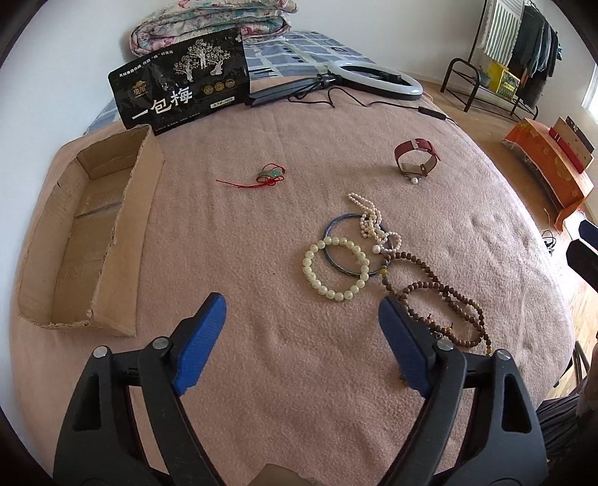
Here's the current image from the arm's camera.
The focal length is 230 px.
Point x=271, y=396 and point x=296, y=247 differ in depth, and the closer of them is point x=271, y=396.
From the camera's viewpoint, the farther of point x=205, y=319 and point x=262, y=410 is point x=262, y=410.
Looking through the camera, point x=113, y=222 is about twenty-two centimetres away.
